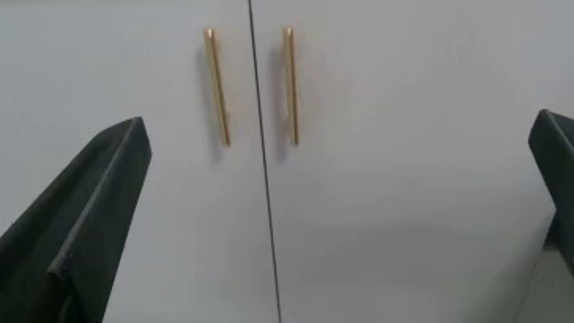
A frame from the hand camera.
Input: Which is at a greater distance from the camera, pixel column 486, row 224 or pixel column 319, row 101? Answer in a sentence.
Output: Between pixel column 486, row 224 and pixel column 319, row 101, the greater distance from the camera belongs to pixel column 486, row 224.
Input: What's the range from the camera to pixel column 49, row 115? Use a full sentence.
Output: The distance from the camera to pixel column 49, row 115 comes out to 62.5 centimeters.
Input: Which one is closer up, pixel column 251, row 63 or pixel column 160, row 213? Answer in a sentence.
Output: The nearer to the camera, of pixel column 251, row 63 and pixel column 160, row 213, is pixel column 251, row 63.
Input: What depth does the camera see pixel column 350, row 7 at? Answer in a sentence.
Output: Pixel column 350, row 7 has a depth from the camera of 53.0 centimeters.
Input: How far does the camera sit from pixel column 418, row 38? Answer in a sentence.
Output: From the look of it, pixel column 418, row 38 is 55.3 centimeters from the camera.
